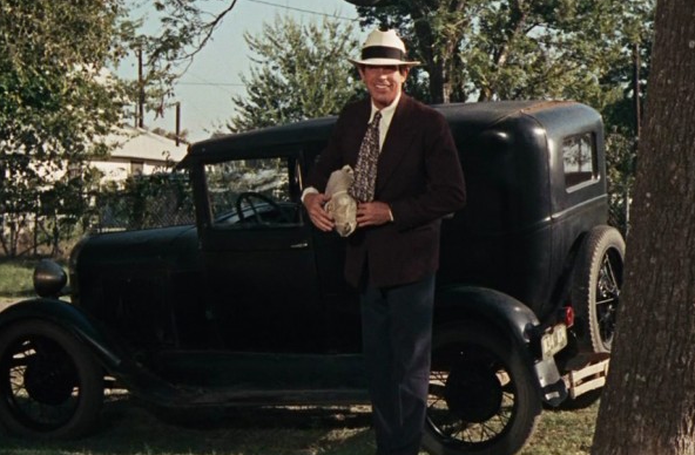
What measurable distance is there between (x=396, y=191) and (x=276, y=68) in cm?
4566

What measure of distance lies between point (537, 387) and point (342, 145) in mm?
1928

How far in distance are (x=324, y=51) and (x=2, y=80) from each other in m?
22.4

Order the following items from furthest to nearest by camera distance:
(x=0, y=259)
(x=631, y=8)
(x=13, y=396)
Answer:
1. (x=631, y=8)
2. (x=0, y=259)
3. (x=13, y=396)

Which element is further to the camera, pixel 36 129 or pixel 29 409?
pixel 36 129

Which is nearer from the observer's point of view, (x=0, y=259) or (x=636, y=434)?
(x=636, y=434)

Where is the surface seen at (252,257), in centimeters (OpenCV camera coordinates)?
(-56, 18, 784)

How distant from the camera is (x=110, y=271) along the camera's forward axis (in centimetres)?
852

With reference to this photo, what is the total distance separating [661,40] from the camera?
453 cm

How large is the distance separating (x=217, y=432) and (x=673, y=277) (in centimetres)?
436

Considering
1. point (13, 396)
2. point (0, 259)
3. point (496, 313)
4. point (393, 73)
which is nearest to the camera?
point (393, 73)

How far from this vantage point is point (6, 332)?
26.9 feet

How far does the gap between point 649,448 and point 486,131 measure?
2968mm

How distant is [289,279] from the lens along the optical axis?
7.72 m

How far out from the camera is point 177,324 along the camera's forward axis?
323 inches

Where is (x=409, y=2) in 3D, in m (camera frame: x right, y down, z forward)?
(1.38, -5.04, 29.90)

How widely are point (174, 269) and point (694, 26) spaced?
4.47 m

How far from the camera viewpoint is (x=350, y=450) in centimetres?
747

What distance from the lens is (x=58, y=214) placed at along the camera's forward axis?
2820 centimetres

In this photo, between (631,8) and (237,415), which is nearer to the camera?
(237,415)

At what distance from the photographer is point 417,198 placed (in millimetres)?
5357

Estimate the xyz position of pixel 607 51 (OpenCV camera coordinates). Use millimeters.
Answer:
(6543, -4446, 33629)

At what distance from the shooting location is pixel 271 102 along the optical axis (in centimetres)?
5115
